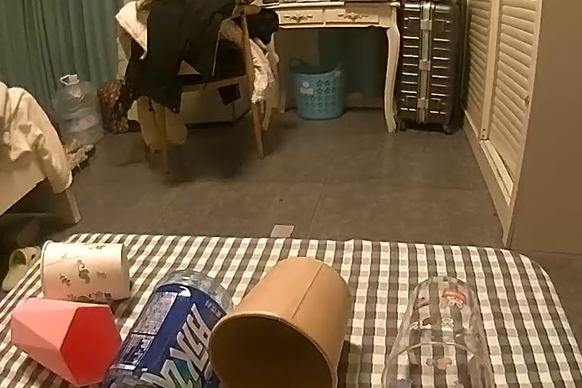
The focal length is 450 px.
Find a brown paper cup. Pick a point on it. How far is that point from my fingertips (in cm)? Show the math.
Where the fingertips would meet: pixel (362, 384), depth ~ 12.9 cm
Brown paper cup: pixel (275, 349), depth ~ 32.7 cm
Ahead = object depth - fingertip depth = 32.7 - 12.9 = 19.8 cm
Right of the fingertips ~ -6.4 cm
Down from the fingertips ~ 3.0 cm
Total distance = sqrt(ahead**2 + right**2 + down**2) = sqrt(19.8**2 + (-6.4)**2 + 3.0**2) = 21.0 cm
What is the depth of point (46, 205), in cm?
152.9
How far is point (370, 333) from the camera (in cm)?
37.4
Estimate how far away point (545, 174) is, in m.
1.26
